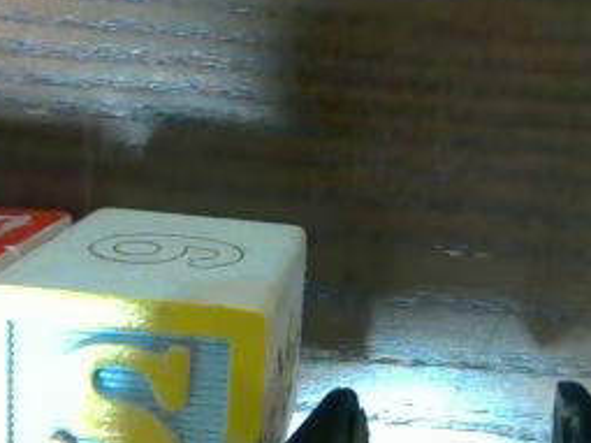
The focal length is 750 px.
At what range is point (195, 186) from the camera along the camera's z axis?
0.107 m

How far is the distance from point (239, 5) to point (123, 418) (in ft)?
0.170

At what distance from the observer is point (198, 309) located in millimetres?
79

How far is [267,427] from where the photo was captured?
0.084 metres

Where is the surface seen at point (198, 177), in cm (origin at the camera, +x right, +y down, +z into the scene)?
(-1.3, -0.6, 10.6)

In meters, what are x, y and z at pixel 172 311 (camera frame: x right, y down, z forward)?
(-0.012, 0.009, 0.079)

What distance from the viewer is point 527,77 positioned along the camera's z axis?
9.6 cm

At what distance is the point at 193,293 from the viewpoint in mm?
82

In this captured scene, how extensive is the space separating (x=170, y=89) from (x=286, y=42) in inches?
0.66

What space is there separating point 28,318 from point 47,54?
0.129 ft

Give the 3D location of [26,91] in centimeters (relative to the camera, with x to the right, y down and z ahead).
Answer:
(-3.5, -1.7, 10.7)

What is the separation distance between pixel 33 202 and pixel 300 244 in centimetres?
3.8

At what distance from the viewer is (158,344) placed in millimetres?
80

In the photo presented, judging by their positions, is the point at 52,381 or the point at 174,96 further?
the point at 174,96

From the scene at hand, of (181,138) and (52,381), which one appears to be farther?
(181,138)

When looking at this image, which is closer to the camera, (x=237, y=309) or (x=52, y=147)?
(x=237, y=309)

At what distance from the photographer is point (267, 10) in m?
0.099

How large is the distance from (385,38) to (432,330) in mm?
42

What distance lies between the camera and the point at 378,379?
0.111 m

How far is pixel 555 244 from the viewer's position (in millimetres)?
102
